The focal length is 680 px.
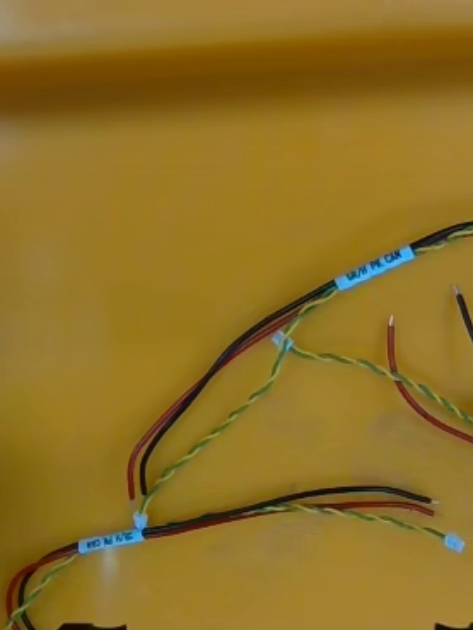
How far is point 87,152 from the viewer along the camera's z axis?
7.65 inches

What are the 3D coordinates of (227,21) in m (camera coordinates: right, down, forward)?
(-0.001, -0.053, 0.121)

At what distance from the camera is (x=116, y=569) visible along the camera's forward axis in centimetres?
24.3

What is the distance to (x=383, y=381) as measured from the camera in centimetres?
21.1

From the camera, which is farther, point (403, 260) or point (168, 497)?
point (168, 497)

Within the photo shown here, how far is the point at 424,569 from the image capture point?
0.770 feet

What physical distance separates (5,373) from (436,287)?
0.14 meters

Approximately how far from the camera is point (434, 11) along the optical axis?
11.8 centimetres

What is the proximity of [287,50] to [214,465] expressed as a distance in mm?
142

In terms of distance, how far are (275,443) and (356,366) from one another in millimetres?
37

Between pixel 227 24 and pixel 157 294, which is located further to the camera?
pixel 157 294

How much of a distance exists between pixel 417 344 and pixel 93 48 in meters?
0.13

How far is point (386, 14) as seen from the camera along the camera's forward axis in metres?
0.12

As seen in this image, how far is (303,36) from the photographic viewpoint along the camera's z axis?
122 millimetres

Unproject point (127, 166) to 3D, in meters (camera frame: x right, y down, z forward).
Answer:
(-0.031, -0.042, 0.195)

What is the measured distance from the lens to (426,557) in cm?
23.3

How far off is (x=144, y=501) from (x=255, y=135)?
0.416 ft

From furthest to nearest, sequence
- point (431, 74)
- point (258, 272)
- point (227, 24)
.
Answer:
point (258, 272), point (431, 74), point (227, 24)

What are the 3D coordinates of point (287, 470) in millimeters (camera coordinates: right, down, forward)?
(17, 52, 224)

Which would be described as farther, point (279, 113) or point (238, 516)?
point (238, 516)

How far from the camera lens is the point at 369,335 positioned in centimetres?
20.6

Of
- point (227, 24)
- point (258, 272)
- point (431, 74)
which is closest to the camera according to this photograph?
point (227, 24)

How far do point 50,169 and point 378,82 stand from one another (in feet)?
0.31
